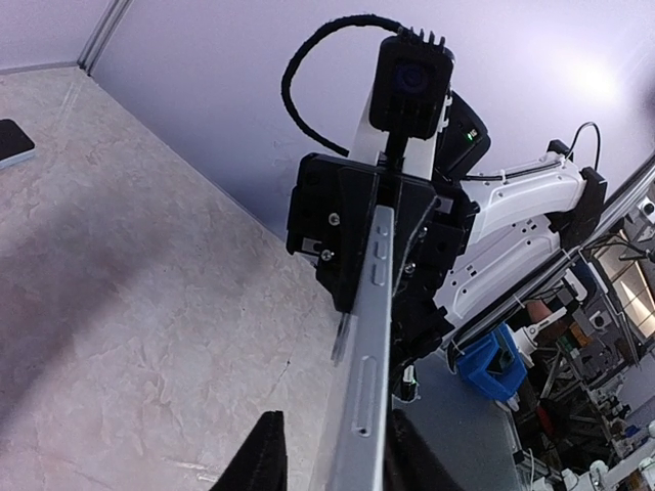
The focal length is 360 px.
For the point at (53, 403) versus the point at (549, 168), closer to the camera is the point at (53, 403).
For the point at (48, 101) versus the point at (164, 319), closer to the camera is the point at (164, 319).
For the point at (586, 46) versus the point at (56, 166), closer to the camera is the point at (56, 166).
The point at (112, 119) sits 50 cm from the camera.
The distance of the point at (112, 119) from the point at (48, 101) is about 12 cm.
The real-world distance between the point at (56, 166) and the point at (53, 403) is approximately 29 cm.
